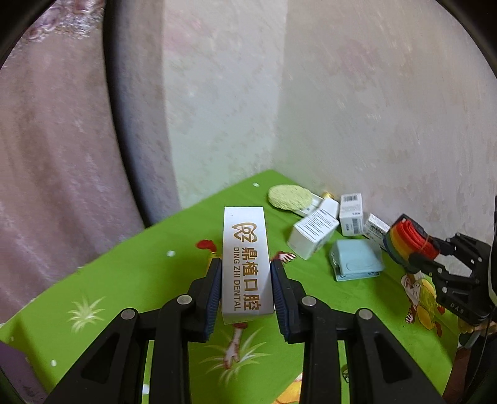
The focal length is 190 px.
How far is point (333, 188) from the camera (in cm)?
34.4
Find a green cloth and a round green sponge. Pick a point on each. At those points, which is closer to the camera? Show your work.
Green cloth: at (139, 275), depth ≈ 21.9 cm
Round green sponge: at (283, 197), depth ≈ 32.6 cm
Compare the depths: 21.9 < 32.6
Closer to the camera: green cloth
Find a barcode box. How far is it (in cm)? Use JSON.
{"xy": [351, 202], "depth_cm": 28.9}
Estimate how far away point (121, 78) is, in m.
0.265
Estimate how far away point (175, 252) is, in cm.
25.1
